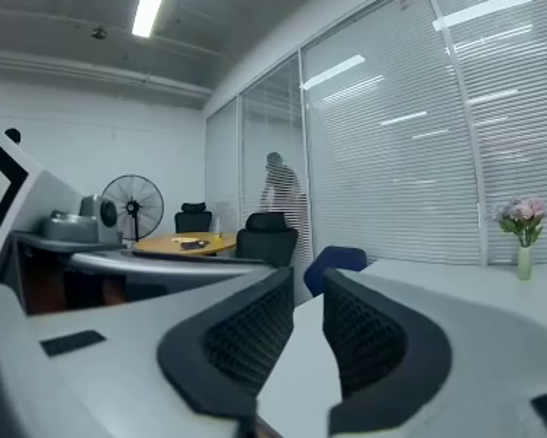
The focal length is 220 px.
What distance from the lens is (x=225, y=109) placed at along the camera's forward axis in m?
2.643

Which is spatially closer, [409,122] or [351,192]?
[409,122]

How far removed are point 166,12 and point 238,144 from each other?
88.71 inches

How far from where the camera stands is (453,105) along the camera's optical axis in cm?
72.1

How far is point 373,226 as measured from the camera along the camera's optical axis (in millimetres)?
1205

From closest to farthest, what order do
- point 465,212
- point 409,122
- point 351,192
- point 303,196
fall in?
point 465,212
point 409,122
point 351,192
point 303,196

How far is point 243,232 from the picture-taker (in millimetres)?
1840

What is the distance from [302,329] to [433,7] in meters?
1.627

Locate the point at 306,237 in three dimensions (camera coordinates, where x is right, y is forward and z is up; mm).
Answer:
(246, 1647, -139)

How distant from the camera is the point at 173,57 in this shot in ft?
9.098

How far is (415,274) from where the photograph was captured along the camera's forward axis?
2.865 feet

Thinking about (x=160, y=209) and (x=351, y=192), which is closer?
(x=351, y=192)

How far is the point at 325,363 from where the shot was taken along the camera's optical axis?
1.647 ft

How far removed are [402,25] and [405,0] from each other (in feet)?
0.621

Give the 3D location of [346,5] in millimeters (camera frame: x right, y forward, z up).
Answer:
(478, 1020, 1511)

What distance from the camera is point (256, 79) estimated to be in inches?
77.60

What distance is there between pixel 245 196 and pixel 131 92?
8.331 ft

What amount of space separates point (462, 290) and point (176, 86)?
3628mm

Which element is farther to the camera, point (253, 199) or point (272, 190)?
point (253, 199)

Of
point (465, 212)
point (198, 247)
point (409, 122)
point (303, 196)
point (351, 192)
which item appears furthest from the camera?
point (198, 247)

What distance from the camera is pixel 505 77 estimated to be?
487mm

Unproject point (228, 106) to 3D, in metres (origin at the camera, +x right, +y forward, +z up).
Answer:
(-0.620, 2.558, 1.409)

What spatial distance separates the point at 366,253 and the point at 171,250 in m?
1.494
